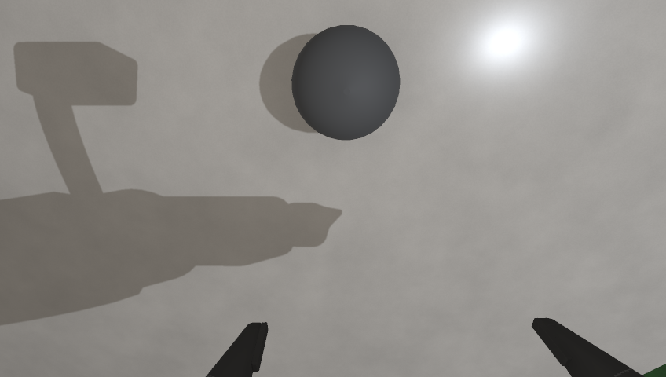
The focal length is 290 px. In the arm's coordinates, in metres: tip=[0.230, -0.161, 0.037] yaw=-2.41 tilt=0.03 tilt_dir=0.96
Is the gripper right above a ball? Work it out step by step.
Ball: pixel (345, 82)
Going straight down, the gripper lands at: (368, 187)
Offset right in the picture: about -0.019 m
Offset up in the picture: about 0.075 m
Picture right, in the arm's axes = (cos(yaw), sin(yaw)) = (cos(-2.41), sin(-2.41)) = (-0.744, -0.668)
Picture up, in the arm's axes = (-sin(yaw), cos(yaw)) = (0.668, -0.744)
Move = offset right * picture right + offset up * picture up = -0.019 * (-0.744, -0.668) + 0.075 * (0.668, -0.744) = (0.064, -0.043) m
New position = tip + move = (0.230, -0.161) + (0.064, -0.043) = (0.294, -0.204) m
Distance to move = sqrt(0.064^2 + (-0.043)^2) = 0.077 m
Lined up (within 0.02 m)? 0.077 >= 0.02, so no
